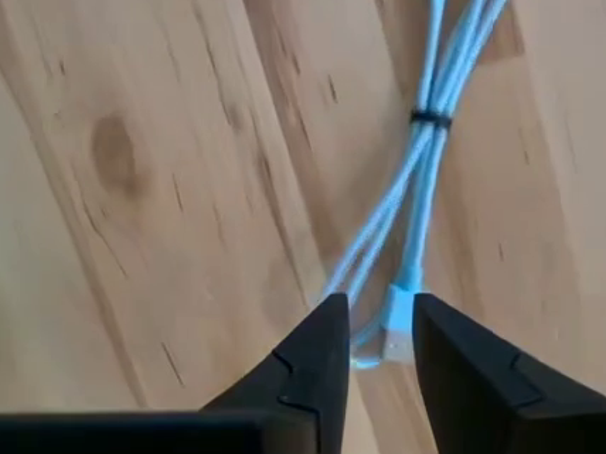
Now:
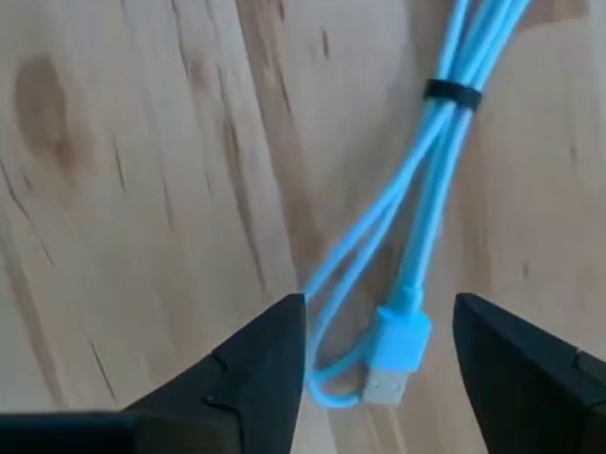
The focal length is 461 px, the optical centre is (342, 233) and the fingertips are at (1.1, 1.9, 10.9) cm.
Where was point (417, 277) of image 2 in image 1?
[417, 259]
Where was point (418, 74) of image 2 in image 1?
[403, 106]
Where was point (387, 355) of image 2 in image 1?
[399, 320]
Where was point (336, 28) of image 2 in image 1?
[339, 77]
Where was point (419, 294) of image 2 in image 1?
[420, 271]
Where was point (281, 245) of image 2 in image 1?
[308, 247]
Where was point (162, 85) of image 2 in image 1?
[208, 130]
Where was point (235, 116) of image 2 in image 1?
[267, 150]
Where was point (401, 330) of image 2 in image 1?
[408, 300]
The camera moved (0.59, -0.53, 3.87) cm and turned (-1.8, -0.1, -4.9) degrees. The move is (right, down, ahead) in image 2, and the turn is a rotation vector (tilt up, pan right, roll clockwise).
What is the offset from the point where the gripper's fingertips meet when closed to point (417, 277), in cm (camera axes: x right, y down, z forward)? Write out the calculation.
In image 1: (417, 259)
Lens distortion: small
Corrected for the turn = (417, 259) rotated by (1.8, 0.1, 4.9) degrees = (416, 251)
Shift in y = 251 - 277 = -26 px
Pixels from centre = 251 - 233 = 18 px
Depth = (focal length * move down - pixels from centre * move ahead) / shift = (461 * (-0.53) - 18 * 3.87) / (-26) = (-244.33 - 69.66) / (-26) = -313.99 / (-26) = 12.1 cm
Right of the camera = (x - centre x) * depth / focal length = (417 - 342) * 12.1 / 461 = 2.0 cm
Down from the camera = (y - centre y) * depth / focal length = (277 - 233) * 12.1 / 461 = 1.2 cm
Offset = (right, down, depth) - fingertips = (2.0, 1.2, 12.1) - (1.1, 1.9, 10.9) = (0.9, -0.7, 1.2) cm
Between the fingers? maybe
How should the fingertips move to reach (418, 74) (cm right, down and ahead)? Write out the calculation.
In image 1: (403, 106)
Lens distortion: small
Corrected for the turn = (403, 106) rotated by (1.8, 0.1, 4.9) degrees = (416, 96)
Shift in y = 96 - 74 = 22 px
Pixels from centre = 96 - 233 = -137 px
Depth = (focal length * move down - pixels from centre * move ahead) / shift = (461 * (-0.53) - (-137) * 3.87) / 22 = (-244.33 - (-530.19)) / 22 = 285.86 / 22 = 13.0 cm
Right of the camera = (x - centre x) * depth / focal length = (418 - 342) * 13.0 / 461 = 2.1 cm
Down from the camera = (y - centre y) * depth / focal length = (74 - 233) * 13.0 / 461 = -4.5 cm
Offset = (right, down, depth) - fingertips = (2.1, -4.5, 13.0) - (1.1, 1.9, 10.9) = (1.0, -6.4, 2.1) cm
Between the fingers? no
